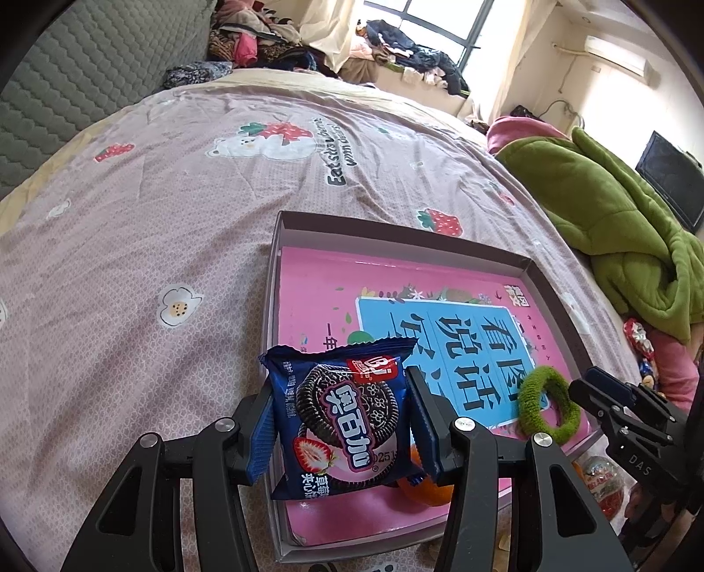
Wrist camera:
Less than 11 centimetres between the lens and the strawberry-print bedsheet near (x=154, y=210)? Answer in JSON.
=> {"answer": false}
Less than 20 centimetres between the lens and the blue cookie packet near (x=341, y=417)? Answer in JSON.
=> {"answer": true}
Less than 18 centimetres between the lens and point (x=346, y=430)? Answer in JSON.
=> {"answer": true}
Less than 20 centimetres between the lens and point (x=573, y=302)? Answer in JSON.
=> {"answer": false}
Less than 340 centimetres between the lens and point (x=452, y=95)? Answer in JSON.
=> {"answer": true}
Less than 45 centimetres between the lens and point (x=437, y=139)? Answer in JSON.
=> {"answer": false}
